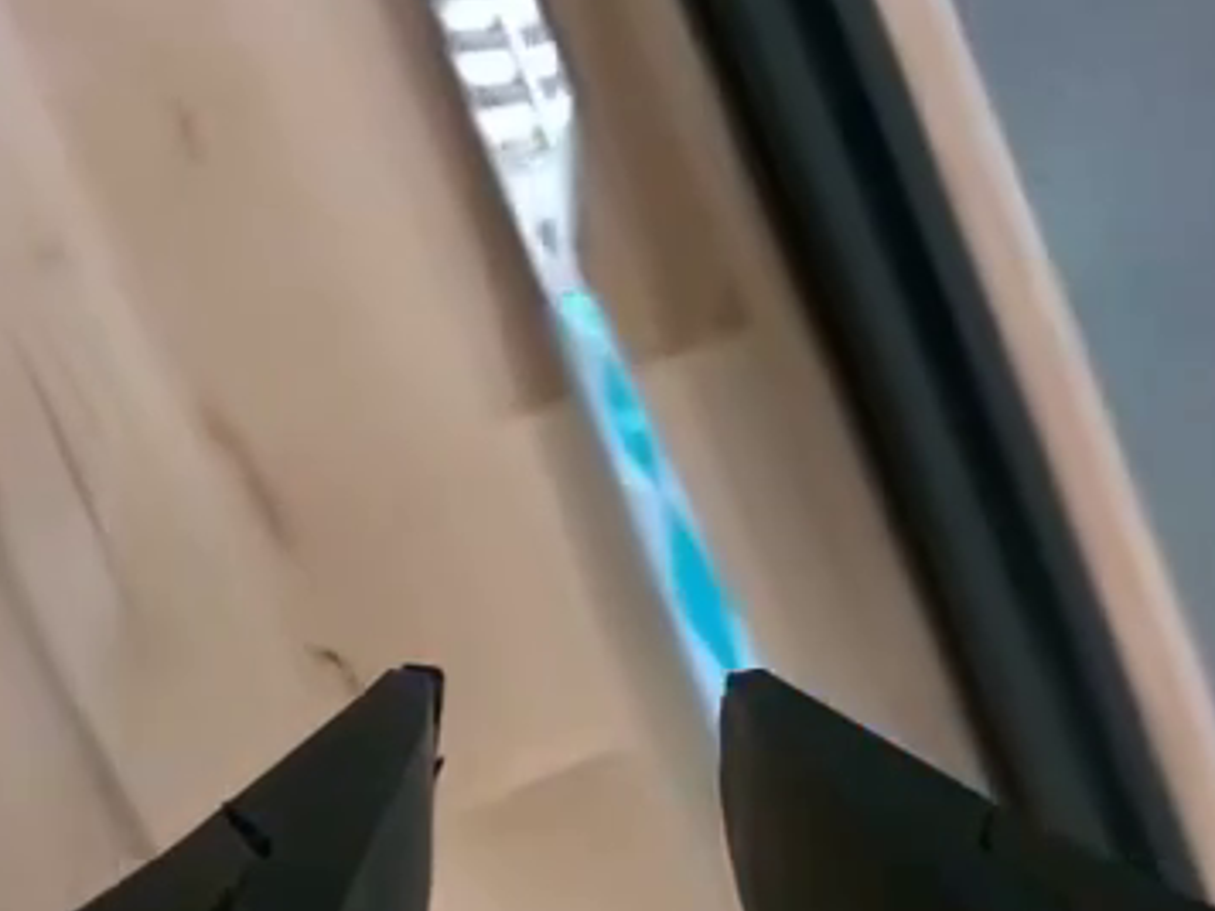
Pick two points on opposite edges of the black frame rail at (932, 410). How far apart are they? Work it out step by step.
True size ≈ 2.4 cm
Opposite edges: (860, 439), (1012, 379)
Size in the image = √((1012 − 860)² + (439 − 379)²) = 163 px
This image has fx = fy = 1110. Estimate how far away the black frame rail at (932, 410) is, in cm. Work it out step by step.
Distance = focal length × true size ÷ size in the image = 1110 × 2.4 ÷ 163 = 16.3 cm
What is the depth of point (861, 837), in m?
0.072
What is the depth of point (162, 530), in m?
0.184
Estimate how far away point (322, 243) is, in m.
0.177
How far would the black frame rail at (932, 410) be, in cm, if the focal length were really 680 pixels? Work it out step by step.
Distance = focal length × true size ÷ size in the image = 680 × 2.4 ÷ 163 = 10.0 cm
